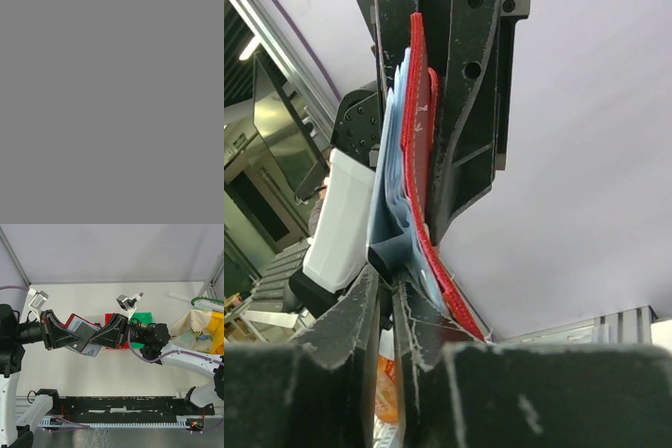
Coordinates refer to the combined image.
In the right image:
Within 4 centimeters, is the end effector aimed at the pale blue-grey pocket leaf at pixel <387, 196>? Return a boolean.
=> true
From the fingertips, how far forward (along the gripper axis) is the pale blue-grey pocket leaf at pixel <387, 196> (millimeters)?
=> 15 millimeters
